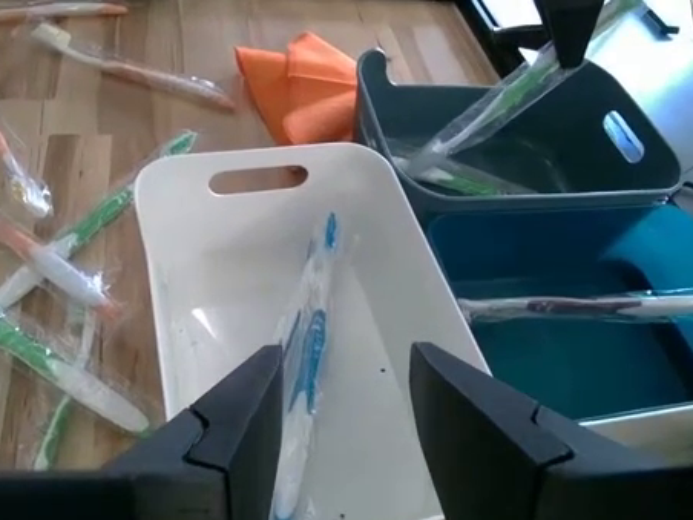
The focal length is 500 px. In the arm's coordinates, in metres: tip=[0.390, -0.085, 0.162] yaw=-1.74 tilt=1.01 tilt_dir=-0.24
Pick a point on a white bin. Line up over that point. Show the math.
White bin: pixel (175, 215)
Spot straight below the gripper: (290, 515)
Gap right in the picture ~ -0.072 m
Gap up in the picture ~ 0.144 m
Picture right, in the arm's axes = (cos(yaw), sin(yaw)) = (cos(-1.74), sin(-1.74)) = (-0.168, -0.986)
Picture up, in the arm's axes = (-sin(yaw), cos(yaw)) = (0.986, -0.168)
Move = gap right * picture right + gap up * picture up = -0.072 * (-0.168, -0.986) + 0.144 * (0.986, -0.168) = (0.154, 0.047) m
Target = tip + move = (0.390, -0.085) + (0.154, 0.047) = (0.544, -0.038) m
Length of the move = sqrt(0.154**2 + 0.047**2) = 0.161 m
Lined up before the move (within 0.02 m)? 0.161 >= 0.02, so no
